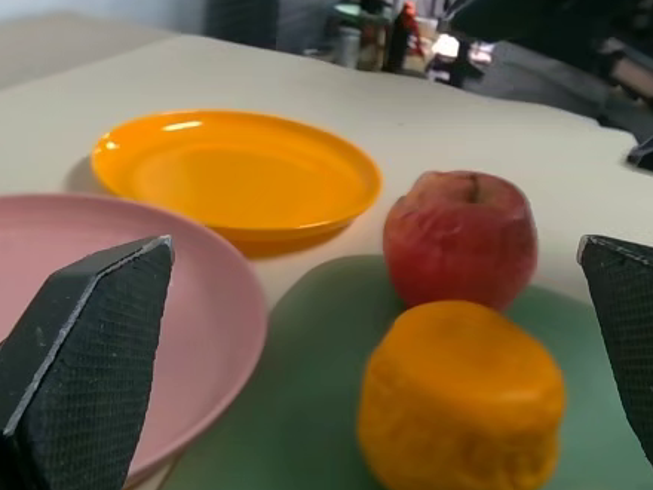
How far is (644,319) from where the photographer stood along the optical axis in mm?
84

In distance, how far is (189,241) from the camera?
0.318 meters

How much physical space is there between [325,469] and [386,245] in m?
0.115

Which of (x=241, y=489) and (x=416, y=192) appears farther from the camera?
(x=416, y=192)

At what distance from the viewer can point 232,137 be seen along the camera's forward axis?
49.0cm

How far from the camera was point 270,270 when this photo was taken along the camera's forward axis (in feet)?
1.076

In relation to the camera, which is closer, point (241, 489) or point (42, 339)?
point (42, 339)

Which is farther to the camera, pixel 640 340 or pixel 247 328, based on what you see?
pixel 247 328

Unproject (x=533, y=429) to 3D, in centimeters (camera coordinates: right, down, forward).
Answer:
(6.6, 5.8, 18.9)

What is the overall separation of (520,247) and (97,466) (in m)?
0.241

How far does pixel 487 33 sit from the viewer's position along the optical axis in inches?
8.34

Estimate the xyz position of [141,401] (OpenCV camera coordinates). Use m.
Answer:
(-0.027, 0.023, 0.088)

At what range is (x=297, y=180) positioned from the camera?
44.2 cm

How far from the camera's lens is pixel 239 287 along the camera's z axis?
0.285 metres

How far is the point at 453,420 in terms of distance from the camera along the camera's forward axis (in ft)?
0.615

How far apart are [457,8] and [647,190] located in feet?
1.352

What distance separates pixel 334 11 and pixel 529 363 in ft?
4.290

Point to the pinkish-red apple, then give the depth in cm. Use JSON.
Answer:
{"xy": [459, 239], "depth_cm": 27.5}
